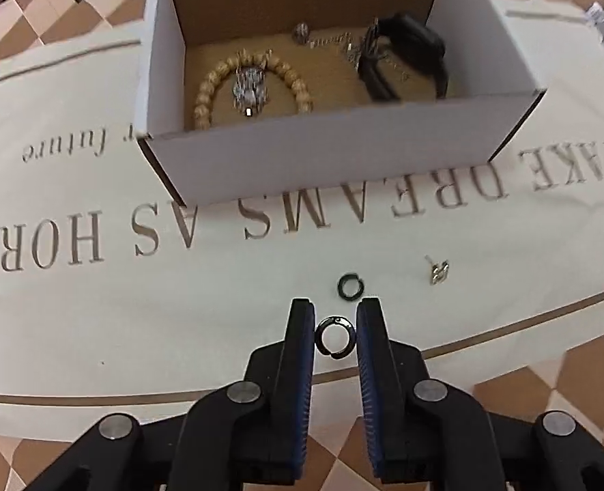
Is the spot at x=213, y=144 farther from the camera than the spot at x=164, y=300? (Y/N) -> N
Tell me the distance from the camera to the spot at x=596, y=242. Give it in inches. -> 8.4 inches
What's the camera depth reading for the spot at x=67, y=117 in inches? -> 9.2 inches
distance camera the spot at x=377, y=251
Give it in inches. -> 8.3 inches
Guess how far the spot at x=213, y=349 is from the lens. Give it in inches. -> 7.7 inches
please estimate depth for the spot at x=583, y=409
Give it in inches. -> 7.3 inches
